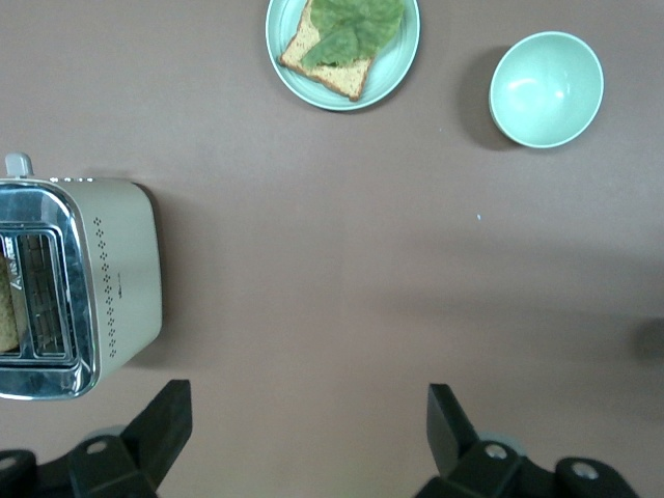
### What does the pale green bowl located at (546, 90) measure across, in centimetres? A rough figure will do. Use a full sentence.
The real-world width of the pale green bowl located at (546, 90) is close to 14 cm.

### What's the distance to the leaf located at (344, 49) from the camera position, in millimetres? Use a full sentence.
The depth of the leaf located at (344, 49) is 502 mm.

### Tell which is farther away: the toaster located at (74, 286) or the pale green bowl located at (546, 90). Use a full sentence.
Of the toaster located at (74, 286) and the pale green bowl located at (546, 90), the more remote from the camera is the pale green bowl.

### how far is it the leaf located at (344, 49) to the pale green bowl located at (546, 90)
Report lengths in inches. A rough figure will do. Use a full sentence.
A straight line from the leaf located at (344, 49) to the pale green bowl located at (546, 90) would be 11 in long.

